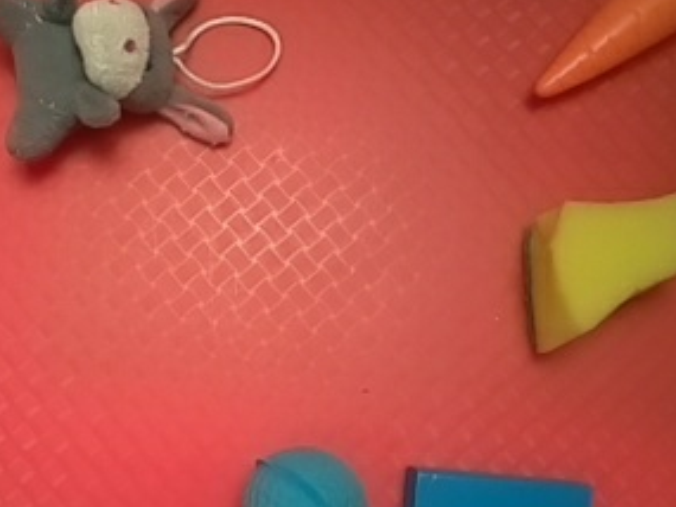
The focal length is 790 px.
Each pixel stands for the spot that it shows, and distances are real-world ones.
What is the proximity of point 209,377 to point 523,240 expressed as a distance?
0.124 metres

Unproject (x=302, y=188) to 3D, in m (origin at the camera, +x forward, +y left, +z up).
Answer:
(0.293, 0.012, 0.024)

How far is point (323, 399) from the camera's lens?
0.278 meters

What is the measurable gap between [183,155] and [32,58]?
0.062 m

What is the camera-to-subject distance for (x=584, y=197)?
314 mm

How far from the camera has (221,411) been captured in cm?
27.0

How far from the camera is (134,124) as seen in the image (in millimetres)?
286

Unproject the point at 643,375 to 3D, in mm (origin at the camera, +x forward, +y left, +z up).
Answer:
(304, -111, -44)

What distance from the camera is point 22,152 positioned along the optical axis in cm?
26.2

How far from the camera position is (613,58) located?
1.031ft

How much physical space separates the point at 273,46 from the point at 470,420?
153mm

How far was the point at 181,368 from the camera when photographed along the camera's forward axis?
0.271 meters

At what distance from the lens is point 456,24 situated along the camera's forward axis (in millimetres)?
318

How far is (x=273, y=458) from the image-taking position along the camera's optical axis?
0.251m

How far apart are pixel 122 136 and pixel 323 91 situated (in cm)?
7.6

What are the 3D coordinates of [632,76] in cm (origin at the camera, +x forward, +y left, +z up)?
(32.8, -11.0, 6.6)

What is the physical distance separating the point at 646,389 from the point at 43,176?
0.232m

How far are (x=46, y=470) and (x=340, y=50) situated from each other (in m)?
0.187
